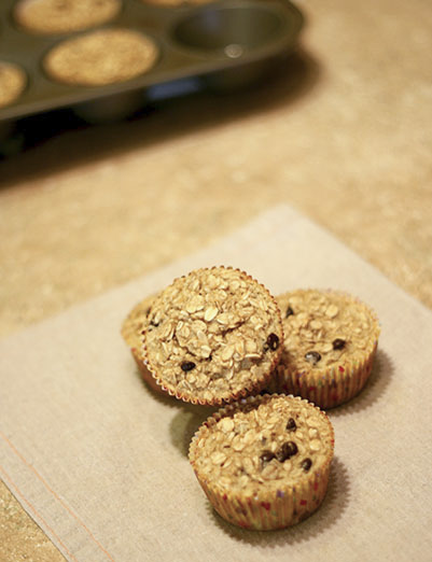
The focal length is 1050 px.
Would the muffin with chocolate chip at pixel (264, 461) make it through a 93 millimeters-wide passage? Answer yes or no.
Yes
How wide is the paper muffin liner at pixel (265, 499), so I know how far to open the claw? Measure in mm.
I'd put it at 68 millimeters.
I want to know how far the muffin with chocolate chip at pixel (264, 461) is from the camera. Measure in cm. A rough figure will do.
Around 51 centimeters.
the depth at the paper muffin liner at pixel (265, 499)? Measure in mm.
501 millimeters or so.
